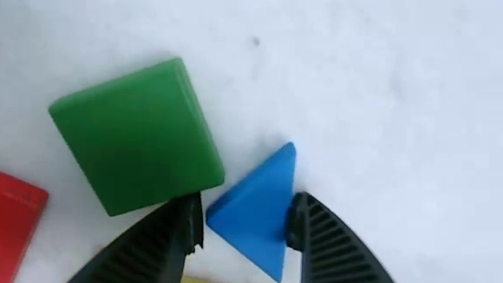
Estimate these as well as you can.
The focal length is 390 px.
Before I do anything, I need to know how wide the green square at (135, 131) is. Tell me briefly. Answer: I'd estimate 0.035 metres.
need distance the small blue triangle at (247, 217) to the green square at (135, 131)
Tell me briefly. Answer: About 0.042 metres.
